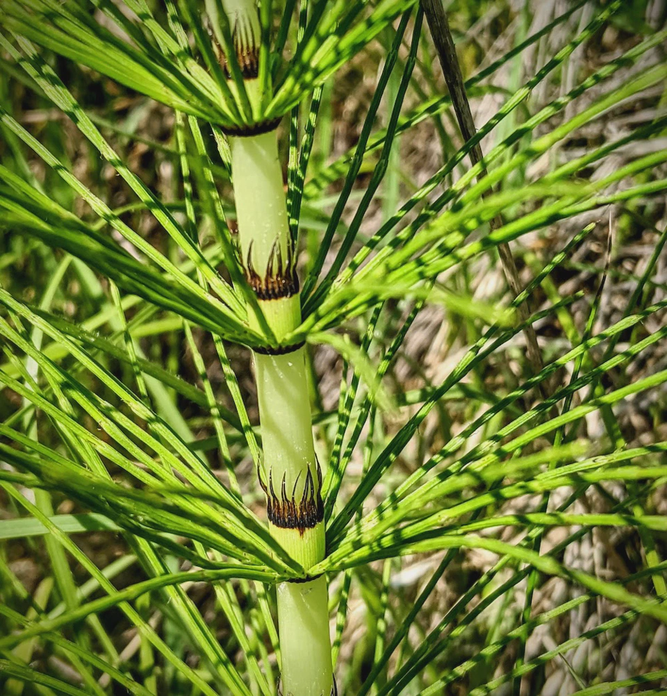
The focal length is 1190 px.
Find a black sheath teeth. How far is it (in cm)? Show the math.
Location: (294, 504)
Opposite edges: (267, 501), (322, 502)
Size in the image = sqrt((322 - 267)^2 + (502 - 501)^2) = 55 px
Actual size ≈ 1.2 cm
Distance from the camera = focal length * actual size / size in the image = 1190 * 1.2 / 55 = 26.0 cm
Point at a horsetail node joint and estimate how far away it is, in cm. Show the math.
Location: (251, 128)
Opposite edges: (223, 132), (279, 123)
Size in the image = sqrt((279 - 223)^2 + (132 - 123)^2) = 57 px
Actual size ≈ 1.2 cm
Distance from the camera = focal length * actual size / size in the image = 1190 * 1.2 / 57 = 25.1 cm
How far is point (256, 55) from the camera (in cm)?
23.9
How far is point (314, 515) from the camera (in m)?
0.265
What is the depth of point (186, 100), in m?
0.232
